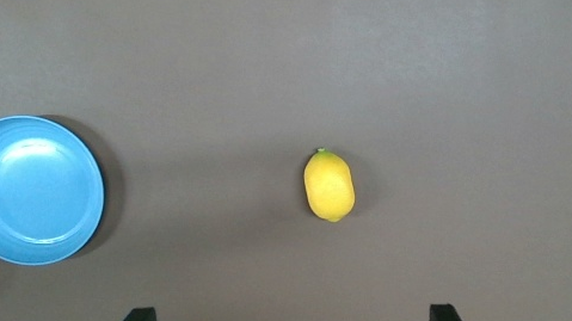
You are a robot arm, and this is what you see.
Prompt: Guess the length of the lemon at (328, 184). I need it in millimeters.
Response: close to 95 mm

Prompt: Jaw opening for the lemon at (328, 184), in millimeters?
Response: About 56 mm.

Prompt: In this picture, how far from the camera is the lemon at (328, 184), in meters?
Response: Roughly 0.563 m from the viewpoint.

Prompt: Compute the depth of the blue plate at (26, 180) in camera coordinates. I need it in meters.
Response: It's about 0.609 m away.

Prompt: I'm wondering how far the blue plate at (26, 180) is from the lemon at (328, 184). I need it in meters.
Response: I get 0.404 m.

